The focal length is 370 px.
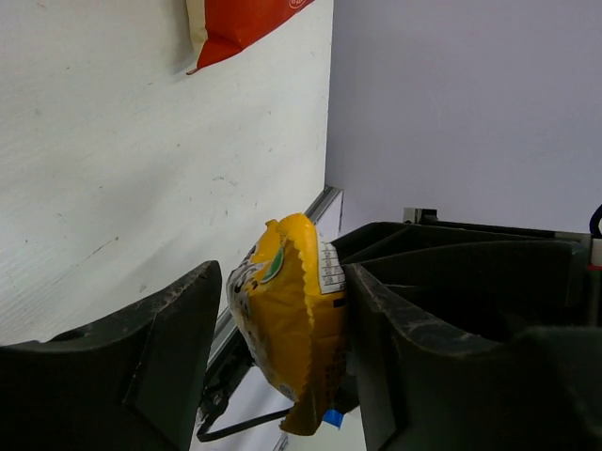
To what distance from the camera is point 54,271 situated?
7.46 inches

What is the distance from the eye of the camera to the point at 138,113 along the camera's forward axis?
0.209 meters

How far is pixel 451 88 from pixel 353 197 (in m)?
0.228

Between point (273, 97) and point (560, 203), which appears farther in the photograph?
point (560, 203)

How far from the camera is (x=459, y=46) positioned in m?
0.423

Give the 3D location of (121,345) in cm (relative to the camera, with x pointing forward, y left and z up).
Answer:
(6.9, 3.2, -2.2)

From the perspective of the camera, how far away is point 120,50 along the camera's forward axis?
188 millimetres

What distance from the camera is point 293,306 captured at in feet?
0.341

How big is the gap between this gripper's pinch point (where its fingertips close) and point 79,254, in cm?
12.3

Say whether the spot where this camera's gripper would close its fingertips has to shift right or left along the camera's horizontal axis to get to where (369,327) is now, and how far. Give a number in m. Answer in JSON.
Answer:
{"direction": "right", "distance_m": 0.026}

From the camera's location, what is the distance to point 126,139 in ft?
0.679

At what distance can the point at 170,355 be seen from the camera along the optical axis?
0.308 ft

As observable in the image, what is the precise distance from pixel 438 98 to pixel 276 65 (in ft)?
0.801

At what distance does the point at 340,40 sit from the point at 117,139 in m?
0.372

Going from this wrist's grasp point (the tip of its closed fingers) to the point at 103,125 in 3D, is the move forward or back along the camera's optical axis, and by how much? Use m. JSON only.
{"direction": "forward", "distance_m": 0.042}

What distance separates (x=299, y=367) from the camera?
0.330 ft

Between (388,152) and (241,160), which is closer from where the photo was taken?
(241,160)

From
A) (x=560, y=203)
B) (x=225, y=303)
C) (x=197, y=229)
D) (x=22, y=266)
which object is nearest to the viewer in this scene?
(x=22, y=266)

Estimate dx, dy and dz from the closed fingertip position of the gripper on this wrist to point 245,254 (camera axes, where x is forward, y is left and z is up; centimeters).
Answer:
(23.1, 4.5, -0.9)

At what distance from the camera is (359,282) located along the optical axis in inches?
4.61

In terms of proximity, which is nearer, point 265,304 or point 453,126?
point 265,304

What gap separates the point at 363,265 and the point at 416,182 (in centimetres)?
43.5

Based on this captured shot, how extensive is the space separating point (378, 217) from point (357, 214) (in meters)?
0.037

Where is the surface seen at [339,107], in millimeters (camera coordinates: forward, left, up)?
(531, -65, 175)

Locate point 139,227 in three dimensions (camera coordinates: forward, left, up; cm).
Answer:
(23.5, 9.9, 0.1)

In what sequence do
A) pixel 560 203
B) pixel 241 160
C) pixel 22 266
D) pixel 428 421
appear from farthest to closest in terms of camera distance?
pixel 560 203 → pixel 241 160 → pixel 22 266 → pixel 428 421

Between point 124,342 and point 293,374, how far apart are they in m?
0.049
